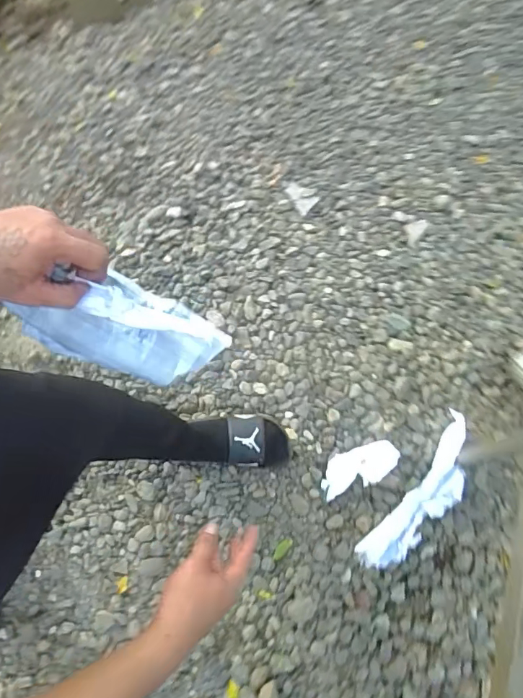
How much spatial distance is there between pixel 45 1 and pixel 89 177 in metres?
0.708

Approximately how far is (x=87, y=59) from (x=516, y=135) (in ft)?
4.226

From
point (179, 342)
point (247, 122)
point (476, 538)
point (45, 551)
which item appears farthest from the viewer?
point (247, 122)

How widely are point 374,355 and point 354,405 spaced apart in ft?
0.430

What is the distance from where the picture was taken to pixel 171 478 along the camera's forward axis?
101.7 centimetres

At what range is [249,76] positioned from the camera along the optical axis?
4.522ft

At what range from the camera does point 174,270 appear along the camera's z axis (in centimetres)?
117.5

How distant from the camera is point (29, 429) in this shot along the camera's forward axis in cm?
58.7

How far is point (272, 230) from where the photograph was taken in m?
1.200

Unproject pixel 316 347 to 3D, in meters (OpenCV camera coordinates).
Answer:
(0.135, -0.003, 1.080)

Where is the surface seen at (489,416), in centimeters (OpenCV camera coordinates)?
(51.5, 15.3, 99.1)

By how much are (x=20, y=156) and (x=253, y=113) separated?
2.222 ft

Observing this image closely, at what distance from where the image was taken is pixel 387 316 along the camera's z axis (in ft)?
3.568

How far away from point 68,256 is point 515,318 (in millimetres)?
991

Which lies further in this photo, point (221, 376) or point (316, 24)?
point (316, 24)

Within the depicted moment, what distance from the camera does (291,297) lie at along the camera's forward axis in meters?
1.125

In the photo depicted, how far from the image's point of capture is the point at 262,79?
1.370 metres

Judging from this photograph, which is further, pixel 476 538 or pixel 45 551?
pixel 45 551

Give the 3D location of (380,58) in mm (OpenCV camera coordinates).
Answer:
(363, -872, 1359)

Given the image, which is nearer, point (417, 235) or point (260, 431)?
point (260, 431)

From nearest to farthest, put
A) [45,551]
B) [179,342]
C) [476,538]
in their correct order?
[179,342] < [476,538] < [45,551]

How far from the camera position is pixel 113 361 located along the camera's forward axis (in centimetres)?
59.4

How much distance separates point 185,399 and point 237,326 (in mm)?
212
